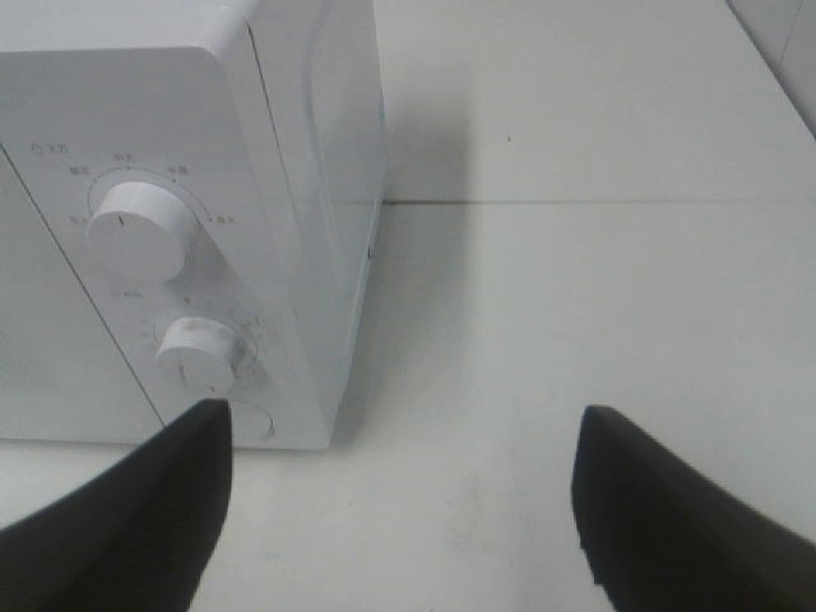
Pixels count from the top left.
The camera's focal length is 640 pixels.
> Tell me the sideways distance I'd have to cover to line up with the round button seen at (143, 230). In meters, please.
left: 0.093
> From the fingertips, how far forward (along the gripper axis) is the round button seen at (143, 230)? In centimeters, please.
12.4
